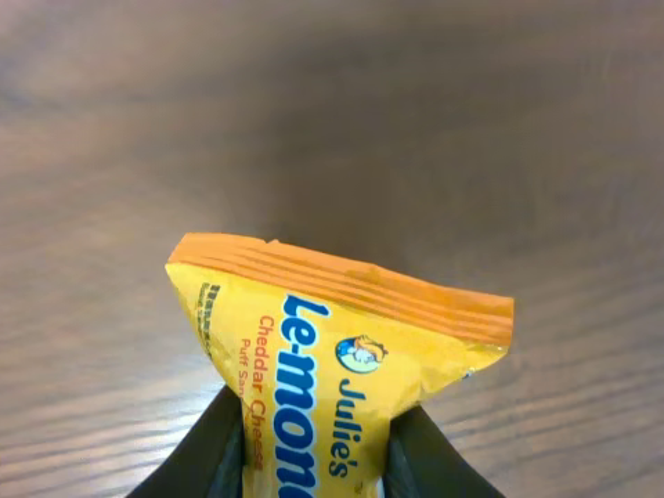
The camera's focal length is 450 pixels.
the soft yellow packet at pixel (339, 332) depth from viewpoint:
0.07 m
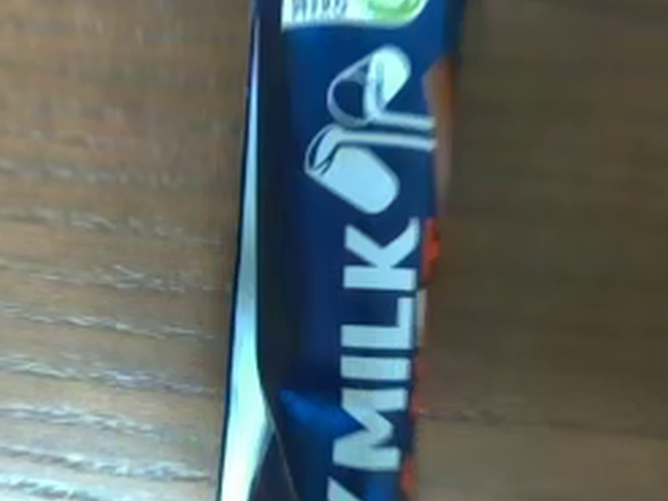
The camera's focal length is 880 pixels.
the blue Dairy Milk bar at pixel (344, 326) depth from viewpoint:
0.12 m
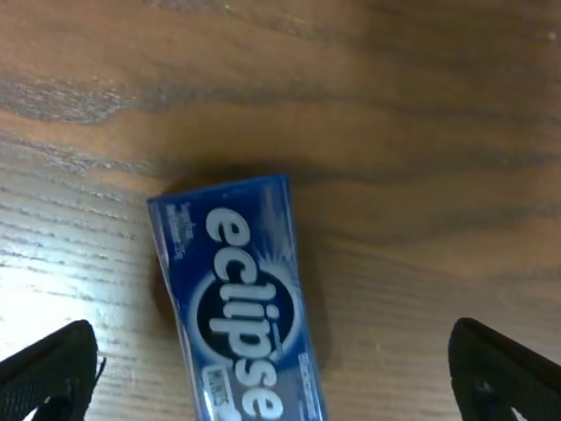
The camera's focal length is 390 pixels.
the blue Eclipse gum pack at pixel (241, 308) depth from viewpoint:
0.11 m
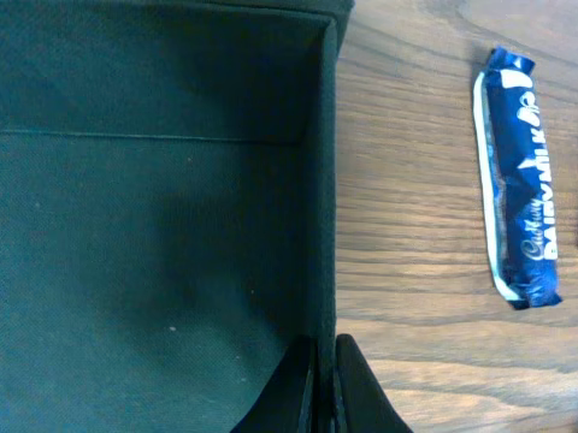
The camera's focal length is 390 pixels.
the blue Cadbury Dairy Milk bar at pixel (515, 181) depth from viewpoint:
0.21 m
